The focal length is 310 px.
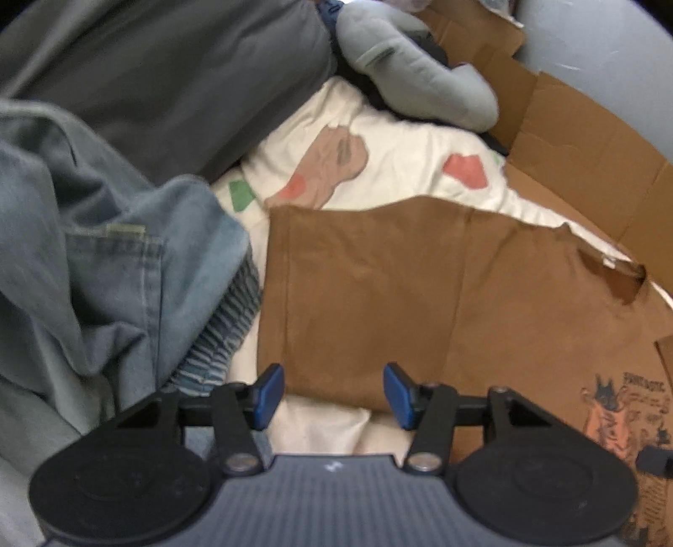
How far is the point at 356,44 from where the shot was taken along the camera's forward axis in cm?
30.8

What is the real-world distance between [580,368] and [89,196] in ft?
1.41

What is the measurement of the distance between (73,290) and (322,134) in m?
0.32

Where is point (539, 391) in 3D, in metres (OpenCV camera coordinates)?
(0.181, 0.086, 0.218)

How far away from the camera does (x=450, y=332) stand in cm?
23.9

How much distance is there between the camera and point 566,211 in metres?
0.46

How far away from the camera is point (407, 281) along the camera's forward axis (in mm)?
260

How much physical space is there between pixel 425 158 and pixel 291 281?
0.713 feet

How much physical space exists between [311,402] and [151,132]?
0.943 feet

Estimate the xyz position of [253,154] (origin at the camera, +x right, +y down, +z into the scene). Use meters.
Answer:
(-0.101, -0.174, 0.349)

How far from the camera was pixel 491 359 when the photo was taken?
0.757ft

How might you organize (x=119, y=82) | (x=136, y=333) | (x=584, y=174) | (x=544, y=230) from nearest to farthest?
1. (x=136, y=333)
2. (x=119, y=82)
3. (x=544, y=230)
4. (x=584, y=174)

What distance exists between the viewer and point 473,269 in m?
0.28

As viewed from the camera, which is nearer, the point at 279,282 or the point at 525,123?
the point at 279,282

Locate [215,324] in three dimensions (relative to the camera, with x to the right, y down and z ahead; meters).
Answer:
(-0.084, 0.022, 0.207)

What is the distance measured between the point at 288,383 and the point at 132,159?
0.832 ft

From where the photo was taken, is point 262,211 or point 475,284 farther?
point 262,211

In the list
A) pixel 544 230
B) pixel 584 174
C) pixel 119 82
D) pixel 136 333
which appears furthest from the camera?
pixel 584 174

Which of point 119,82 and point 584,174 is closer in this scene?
point 119,82

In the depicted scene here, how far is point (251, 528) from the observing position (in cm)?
4.0

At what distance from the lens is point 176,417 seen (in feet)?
0.25

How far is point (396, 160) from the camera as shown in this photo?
0.33 m

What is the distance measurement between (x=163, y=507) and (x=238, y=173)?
1.208 feet
